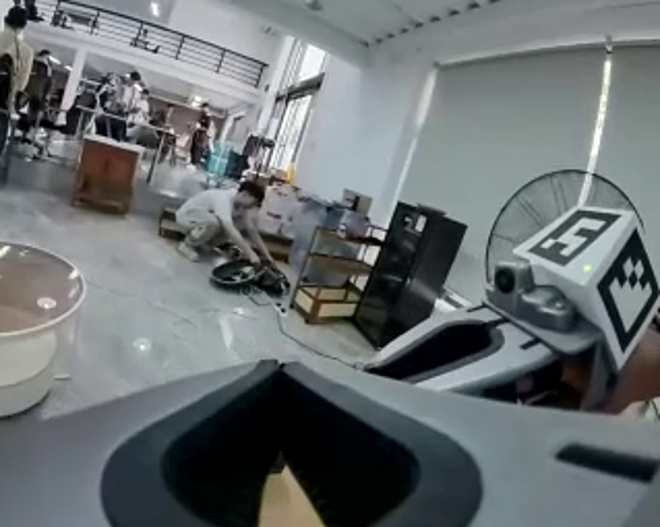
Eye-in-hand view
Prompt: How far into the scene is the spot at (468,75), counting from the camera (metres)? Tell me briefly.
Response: About 2.60m from the camera.

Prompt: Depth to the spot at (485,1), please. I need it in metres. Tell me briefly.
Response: 2.02m.

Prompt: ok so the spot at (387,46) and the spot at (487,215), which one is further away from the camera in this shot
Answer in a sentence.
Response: The spot at (387,46) is the farther one.

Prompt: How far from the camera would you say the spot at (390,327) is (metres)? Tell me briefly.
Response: Estimated at 2.33m.

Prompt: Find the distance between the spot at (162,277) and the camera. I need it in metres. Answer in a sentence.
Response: The camera is 2.11m from the spot at (162,277).

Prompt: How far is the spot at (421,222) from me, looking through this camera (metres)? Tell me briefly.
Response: Somewhere near 2.17m.

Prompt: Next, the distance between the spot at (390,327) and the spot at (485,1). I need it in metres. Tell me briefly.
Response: 2.86m

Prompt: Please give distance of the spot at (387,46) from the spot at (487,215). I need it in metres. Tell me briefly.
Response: 2.42m

